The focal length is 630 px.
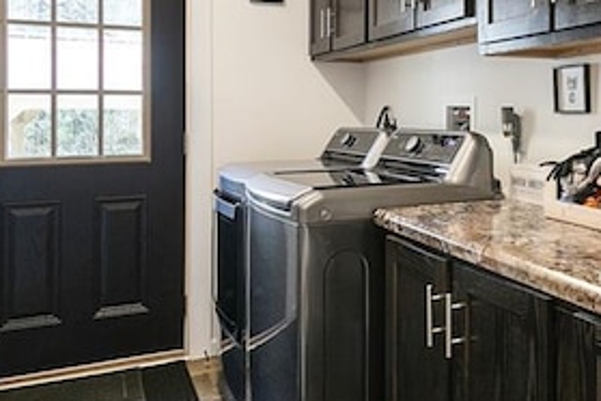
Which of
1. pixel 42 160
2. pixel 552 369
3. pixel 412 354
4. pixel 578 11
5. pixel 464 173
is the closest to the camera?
pixel 552 369

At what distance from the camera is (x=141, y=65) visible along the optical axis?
3232 millimetres

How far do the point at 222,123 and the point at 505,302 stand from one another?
2318mm

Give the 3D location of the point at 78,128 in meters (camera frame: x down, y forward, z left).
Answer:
(-0.35, 3.19, 0.98)

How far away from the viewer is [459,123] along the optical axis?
2516mm

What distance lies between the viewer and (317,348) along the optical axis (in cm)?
188

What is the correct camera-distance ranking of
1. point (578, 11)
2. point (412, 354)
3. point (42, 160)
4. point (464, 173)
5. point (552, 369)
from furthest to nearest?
1. point (42, 160)
2. point (464, 173)
3. point (412, 354)
4. point (578, 11)
5. point (552, 369)

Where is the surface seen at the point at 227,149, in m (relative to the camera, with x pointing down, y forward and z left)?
(-0.27, 3.37, 0.34)

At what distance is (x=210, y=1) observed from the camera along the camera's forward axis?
326 cm

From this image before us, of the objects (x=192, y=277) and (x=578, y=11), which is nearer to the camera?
(x=578, y=11)

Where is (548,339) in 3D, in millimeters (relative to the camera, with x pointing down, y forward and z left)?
(258, 1133, -458)

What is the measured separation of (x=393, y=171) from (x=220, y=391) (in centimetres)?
128

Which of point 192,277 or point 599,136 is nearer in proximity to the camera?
point 599,136

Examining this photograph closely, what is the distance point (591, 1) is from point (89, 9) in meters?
2.48

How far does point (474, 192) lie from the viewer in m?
2.07

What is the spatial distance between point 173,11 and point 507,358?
254 cm

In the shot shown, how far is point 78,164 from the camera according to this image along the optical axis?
126 inches

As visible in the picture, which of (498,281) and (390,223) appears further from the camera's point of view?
(390,223)

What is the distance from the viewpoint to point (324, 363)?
189 cm

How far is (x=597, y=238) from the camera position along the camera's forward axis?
136 centimetres

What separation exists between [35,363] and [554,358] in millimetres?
2689

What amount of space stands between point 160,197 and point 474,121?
1626 millimetres

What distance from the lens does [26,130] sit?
3144 millimetres
